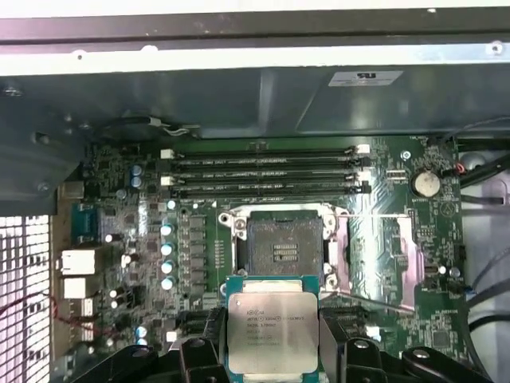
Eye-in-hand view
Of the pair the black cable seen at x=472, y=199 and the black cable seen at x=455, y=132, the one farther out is the black cable seen at x=472, y=199.
